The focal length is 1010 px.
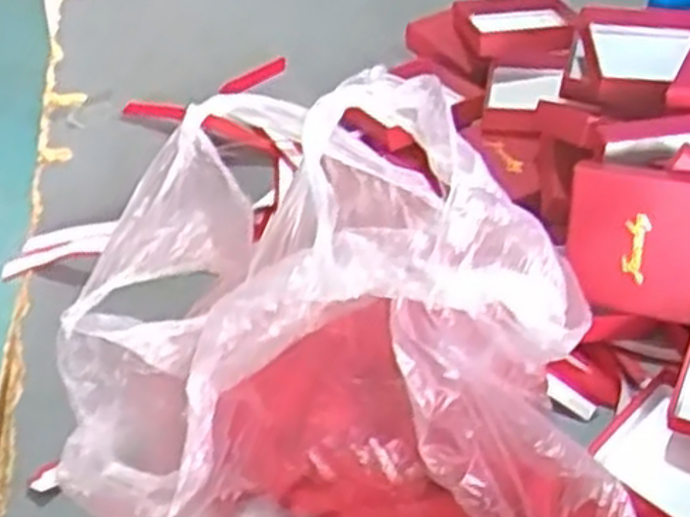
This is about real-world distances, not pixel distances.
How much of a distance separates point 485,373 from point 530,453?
0.05 m

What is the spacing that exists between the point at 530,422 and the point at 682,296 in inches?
7.72

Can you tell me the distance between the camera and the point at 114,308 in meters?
0.42

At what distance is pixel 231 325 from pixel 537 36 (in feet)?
1.73

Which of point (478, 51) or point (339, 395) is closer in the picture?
point (339, 395)

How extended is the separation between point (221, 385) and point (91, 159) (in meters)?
0.48

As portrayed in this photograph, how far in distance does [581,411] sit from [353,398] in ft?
0.60

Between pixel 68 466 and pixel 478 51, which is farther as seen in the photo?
pixel 478 51

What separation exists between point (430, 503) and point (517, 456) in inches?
2.76

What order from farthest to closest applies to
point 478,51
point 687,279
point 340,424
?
point 478,51 > point 687,279 > point 340,424

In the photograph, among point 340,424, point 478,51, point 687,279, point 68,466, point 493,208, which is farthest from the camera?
point 478,51

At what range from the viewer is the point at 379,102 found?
420 millimetres

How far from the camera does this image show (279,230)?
40.9cm

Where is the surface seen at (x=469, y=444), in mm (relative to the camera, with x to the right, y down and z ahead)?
(58, 87, 468)

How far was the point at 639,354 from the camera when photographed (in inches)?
25.32

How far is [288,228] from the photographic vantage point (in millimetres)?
406

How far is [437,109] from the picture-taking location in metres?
0.40

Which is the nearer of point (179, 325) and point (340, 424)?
point (179, 325)

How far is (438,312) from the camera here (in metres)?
0.43

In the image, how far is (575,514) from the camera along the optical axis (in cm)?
50.9

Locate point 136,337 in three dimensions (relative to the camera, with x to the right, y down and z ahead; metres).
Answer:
(-0.085, 0.033, 0.422)

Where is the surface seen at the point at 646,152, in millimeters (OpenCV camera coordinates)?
(195, -69, 642)

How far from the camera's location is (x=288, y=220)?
1.335ft
